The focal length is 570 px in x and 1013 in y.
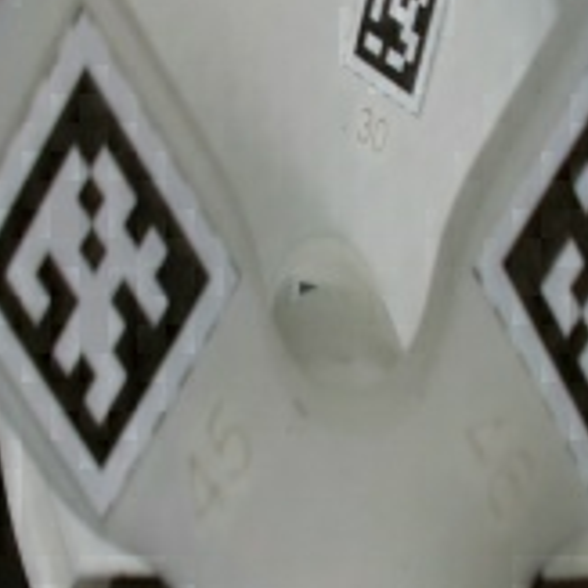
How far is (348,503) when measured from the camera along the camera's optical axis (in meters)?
0.073

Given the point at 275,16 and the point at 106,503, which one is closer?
the point at 106,503

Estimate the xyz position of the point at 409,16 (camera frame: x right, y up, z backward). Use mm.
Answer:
(35, 48, -175)

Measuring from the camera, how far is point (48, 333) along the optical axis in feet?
0.220

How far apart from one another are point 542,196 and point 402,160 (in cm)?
11.6

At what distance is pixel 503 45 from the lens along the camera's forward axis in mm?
175

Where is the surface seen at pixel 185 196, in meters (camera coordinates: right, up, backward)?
(-0.012, 0.006, -0.065)

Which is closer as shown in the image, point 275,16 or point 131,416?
point 131,416

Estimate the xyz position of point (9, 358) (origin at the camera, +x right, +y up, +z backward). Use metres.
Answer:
(-0.033, -0.004, -0.067)

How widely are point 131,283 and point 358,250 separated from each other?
0.123m

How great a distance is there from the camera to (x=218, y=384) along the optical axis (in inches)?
2.73

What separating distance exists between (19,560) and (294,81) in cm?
13.1

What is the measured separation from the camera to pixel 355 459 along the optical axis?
0.236ft

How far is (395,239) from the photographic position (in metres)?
0.183

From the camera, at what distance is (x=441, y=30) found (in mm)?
175

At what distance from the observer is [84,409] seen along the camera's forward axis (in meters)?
0.068

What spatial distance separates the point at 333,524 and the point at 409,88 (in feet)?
0.396

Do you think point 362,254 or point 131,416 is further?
point 362,254

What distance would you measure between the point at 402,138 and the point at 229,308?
12.2 cm

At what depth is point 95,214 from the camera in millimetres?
65
